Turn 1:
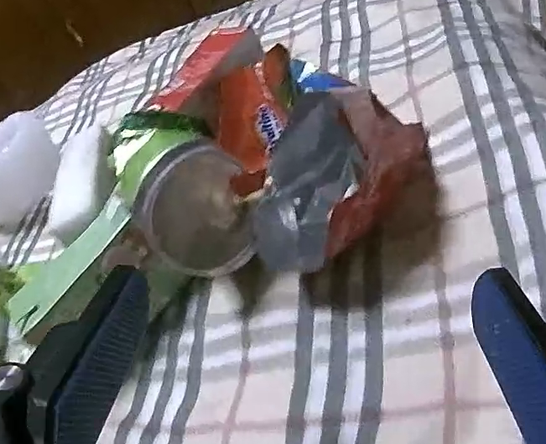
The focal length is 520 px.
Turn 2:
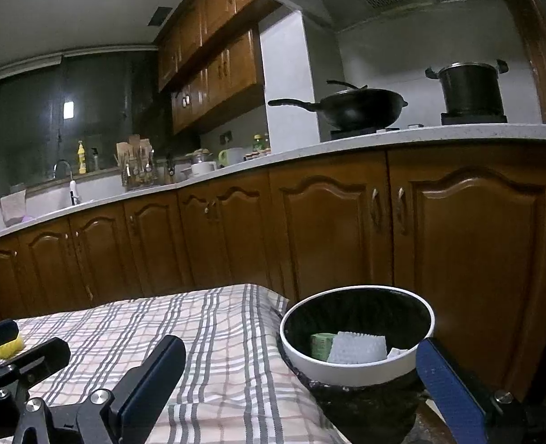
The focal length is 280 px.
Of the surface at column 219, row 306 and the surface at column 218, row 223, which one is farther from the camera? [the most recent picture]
My answer is the surface at column 218, row 223.
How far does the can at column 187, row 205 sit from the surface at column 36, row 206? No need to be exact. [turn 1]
I'd say 22 cm.
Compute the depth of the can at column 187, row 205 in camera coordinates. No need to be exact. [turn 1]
Its depth is about 19 cm.
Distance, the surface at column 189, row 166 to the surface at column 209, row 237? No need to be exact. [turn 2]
That's roughly 82 cm.
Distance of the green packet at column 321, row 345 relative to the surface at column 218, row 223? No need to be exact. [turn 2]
approx 103 cm
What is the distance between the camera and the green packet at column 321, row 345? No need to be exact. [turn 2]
Estimated at 36 cm.
